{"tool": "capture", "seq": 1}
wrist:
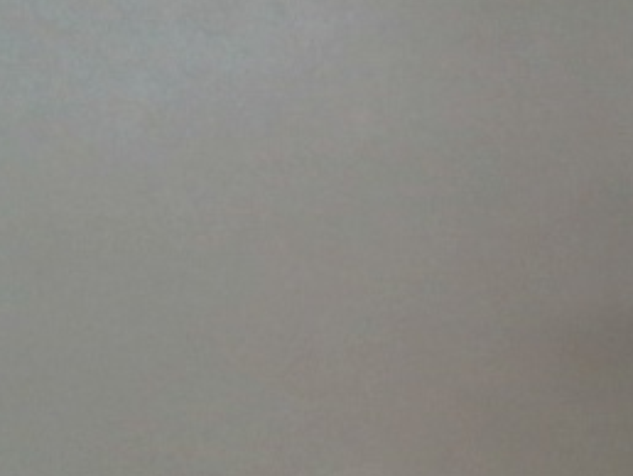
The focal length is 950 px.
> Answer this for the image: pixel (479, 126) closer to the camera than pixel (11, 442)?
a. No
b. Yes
b. Yes
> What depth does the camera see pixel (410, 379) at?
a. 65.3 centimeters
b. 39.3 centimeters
a. 65.3 centimeters
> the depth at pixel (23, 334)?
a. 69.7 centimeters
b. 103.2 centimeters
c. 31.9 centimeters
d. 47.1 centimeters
a. 69.7 centimeters
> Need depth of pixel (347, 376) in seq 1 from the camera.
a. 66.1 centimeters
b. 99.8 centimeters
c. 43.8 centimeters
a. 66.1 centimeters
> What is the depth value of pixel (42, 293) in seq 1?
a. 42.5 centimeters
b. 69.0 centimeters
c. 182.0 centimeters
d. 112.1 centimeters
b. 69.0 centimeters
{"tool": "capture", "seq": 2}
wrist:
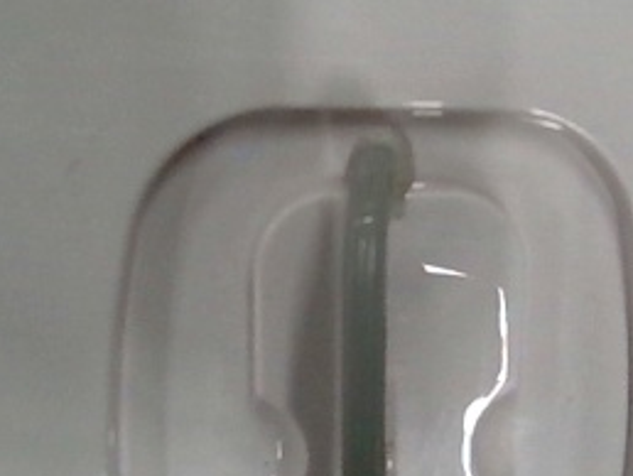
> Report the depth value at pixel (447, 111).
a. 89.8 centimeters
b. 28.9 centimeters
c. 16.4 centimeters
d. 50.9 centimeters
c. 16.4 centimeters
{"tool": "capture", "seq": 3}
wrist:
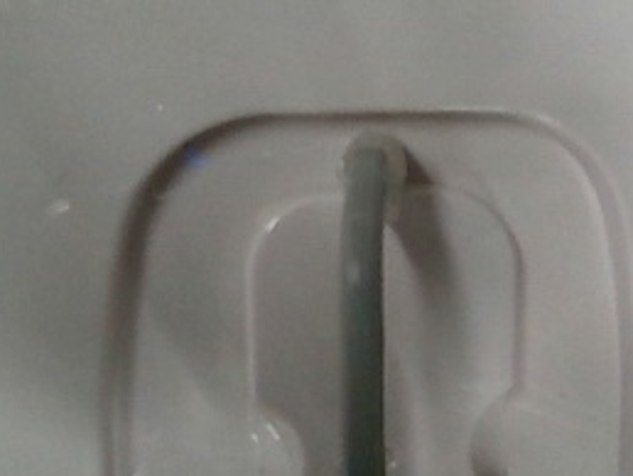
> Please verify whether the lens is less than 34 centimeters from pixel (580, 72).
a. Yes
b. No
a. Yes
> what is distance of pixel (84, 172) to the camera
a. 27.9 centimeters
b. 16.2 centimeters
b. 16.2 centimeters
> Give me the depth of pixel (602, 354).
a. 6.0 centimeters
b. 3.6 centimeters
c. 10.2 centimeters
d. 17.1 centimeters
d. 17.1 centimeters
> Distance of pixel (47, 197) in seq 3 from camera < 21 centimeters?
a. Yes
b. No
a. Yes
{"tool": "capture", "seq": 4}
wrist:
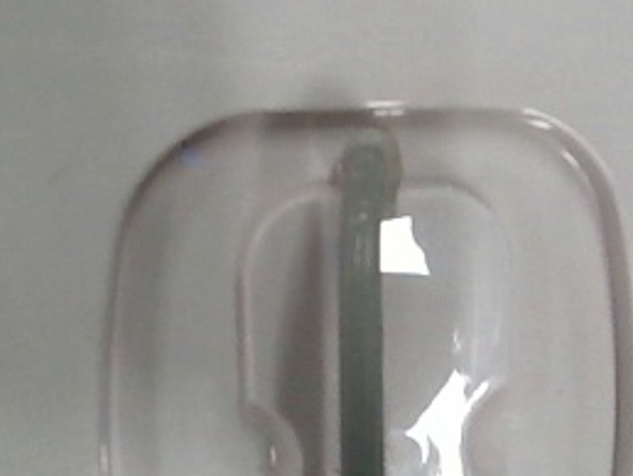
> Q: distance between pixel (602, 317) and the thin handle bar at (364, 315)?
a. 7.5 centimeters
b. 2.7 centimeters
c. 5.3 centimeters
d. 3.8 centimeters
c. 5.3 centimeters
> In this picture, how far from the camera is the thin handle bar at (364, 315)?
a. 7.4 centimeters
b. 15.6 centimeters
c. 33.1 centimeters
b. 15.6 centimeters
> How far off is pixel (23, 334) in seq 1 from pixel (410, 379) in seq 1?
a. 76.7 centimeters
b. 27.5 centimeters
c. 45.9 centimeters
b. 27.5 centimeters
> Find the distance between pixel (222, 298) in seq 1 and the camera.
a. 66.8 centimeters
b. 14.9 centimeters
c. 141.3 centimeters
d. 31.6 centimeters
a. 66.8 centimeters
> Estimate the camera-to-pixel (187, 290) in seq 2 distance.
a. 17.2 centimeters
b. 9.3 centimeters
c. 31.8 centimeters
a. 17.2 centimeters
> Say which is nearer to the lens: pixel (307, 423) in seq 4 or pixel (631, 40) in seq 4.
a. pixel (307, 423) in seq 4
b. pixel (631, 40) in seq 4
a. pixel (307, 423) in seq 4
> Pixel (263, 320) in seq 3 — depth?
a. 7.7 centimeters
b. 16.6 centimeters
b. 16.6 centimeters
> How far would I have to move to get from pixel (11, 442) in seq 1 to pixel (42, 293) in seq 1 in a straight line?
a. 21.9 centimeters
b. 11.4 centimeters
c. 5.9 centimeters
b. 11.4 centimeters
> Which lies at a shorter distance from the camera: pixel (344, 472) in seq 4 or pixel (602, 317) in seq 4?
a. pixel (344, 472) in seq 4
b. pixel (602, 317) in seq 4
a. pixel (344, 472) in seq 4
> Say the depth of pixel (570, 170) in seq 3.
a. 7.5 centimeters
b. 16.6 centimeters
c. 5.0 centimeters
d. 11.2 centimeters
b. 16.6 centimeters
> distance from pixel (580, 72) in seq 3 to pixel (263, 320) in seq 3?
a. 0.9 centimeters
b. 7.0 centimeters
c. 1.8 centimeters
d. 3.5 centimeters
b. 7.0 centimeters
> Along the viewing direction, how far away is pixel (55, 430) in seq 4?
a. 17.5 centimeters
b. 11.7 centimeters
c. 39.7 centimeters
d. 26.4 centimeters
a. 17.5 centimeters
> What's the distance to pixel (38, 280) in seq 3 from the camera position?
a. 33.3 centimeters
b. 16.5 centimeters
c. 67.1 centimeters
b. 16.5 centimeters
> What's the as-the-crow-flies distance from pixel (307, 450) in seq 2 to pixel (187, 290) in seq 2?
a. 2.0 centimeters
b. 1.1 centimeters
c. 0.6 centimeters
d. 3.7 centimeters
d. 3.7 centimeters
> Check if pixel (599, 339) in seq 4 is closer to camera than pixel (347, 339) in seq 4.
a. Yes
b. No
b. No
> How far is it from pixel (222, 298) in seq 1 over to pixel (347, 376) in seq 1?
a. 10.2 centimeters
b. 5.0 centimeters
a. 10.2 centimeters
